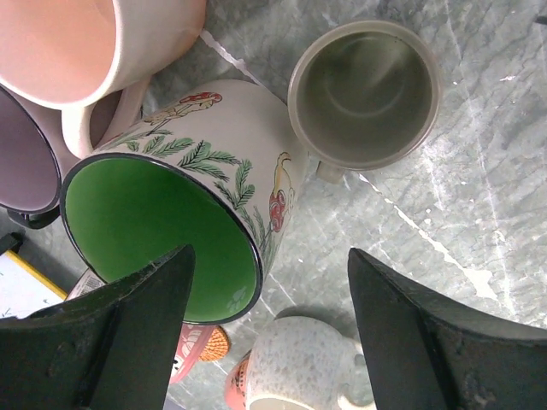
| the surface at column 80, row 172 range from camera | 5.5 in |
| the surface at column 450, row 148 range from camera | 7.9 in |
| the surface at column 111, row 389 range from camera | 3.4 in |
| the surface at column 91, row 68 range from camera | 6.3 in |
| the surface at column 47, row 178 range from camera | 8.0 in |
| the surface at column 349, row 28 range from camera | 5.2 in |
